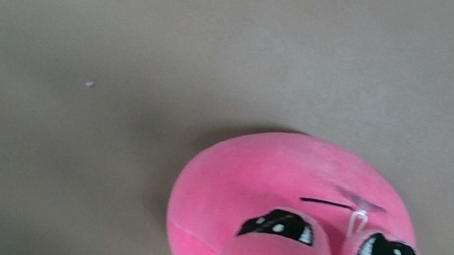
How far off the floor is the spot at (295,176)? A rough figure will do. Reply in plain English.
Relative to the floor, the height of the spot at (295,176) is 11 cm.
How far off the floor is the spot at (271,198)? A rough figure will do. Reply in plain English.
Measured up from the floor, the spot at (271,198) is at 12 cm.
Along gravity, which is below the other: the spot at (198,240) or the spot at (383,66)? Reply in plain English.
Of the spot at (198,240) and the spot at (383,66), the spot at (383,66) is lower.
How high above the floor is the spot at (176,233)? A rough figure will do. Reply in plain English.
The spot at (176,233) is 9 cm above the floor.
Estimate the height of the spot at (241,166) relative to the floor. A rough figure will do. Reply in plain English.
Measured up from the floor, the spot at (241,166) is at 9 cm.
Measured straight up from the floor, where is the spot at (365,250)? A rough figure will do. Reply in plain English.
Measured up from the floor, the spot at (365,250) is at 16 cm.
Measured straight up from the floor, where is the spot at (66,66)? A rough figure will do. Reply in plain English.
Measured up from the floor, the spot at (66,66) is at 0 cm.
